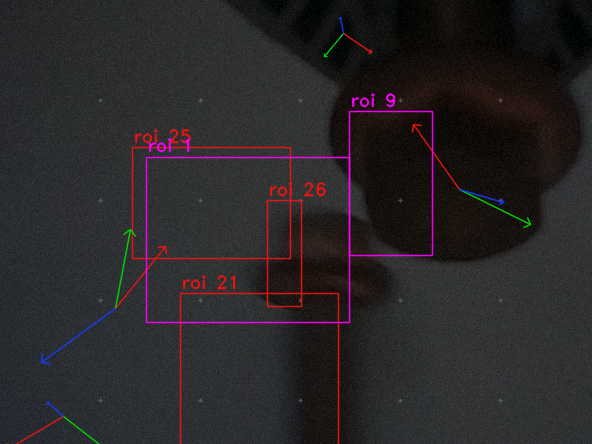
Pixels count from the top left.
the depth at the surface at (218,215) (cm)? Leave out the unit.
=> 19.8
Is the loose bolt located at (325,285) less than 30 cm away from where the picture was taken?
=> yes
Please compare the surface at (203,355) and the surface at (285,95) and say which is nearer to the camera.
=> surface at (285,95)
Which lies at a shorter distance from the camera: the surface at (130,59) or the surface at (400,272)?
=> surface at (130,59)
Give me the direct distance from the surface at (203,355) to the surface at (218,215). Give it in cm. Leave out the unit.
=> 6.6
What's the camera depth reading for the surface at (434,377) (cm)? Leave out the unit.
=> 23.3
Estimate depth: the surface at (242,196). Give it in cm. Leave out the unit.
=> 19.4
